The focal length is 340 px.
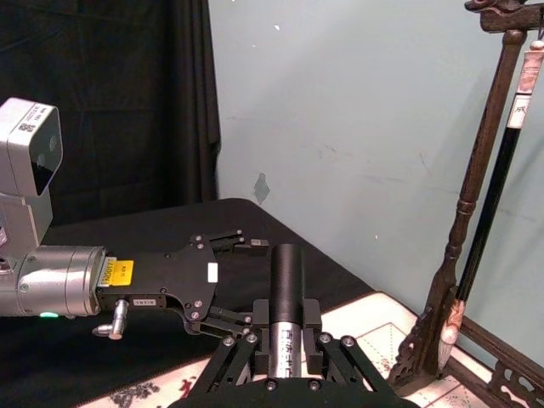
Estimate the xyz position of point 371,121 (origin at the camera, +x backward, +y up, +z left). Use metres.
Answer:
(-0.451, 0.111, -0.136)

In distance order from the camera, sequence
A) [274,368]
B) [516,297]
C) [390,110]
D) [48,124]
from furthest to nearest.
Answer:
[390,110] → [516,297] → [48,124] → [274,368]

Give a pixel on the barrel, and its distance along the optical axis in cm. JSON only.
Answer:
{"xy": [288, 285], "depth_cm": 16.3}

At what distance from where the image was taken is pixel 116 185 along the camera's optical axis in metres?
0.864

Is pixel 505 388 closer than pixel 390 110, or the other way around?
pixel 505 388

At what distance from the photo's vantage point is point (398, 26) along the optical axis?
15.38 inches

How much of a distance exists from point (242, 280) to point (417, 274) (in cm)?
24.2

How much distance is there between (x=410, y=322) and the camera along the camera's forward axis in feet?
1.360

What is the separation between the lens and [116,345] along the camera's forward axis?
1.222ft

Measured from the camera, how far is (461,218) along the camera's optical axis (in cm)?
25.6

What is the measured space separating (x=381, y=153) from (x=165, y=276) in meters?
0.318

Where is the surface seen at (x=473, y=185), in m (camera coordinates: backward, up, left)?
(-0.245, 0.014, -0.150)

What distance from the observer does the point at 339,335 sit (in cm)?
39.7

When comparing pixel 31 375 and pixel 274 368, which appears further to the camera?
pixel 31 375

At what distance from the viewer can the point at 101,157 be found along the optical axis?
0.819 meters

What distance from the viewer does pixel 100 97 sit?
0.773 meters

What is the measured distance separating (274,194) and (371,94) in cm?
31.3

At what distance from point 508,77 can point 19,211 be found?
0.314 metres
